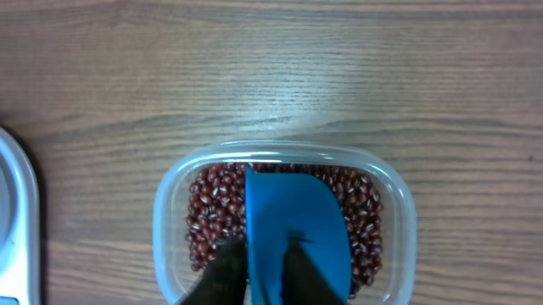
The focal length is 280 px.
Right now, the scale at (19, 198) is 0.258m from the gripper tips.
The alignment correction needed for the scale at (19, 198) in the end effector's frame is 0.217m to the left and 0.064m down.
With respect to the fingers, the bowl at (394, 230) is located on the right.
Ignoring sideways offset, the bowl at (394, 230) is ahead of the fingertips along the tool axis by 0.060m.
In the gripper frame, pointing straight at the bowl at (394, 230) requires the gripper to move down.
